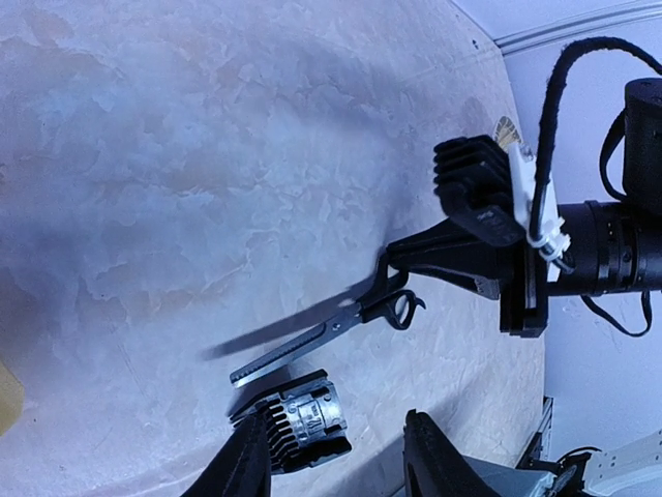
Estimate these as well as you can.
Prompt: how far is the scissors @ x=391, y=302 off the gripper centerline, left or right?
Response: right: 3.8 cm

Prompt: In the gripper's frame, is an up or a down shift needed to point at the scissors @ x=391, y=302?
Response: down

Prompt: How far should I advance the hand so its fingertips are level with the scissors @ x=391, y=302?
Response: 13.4 cm

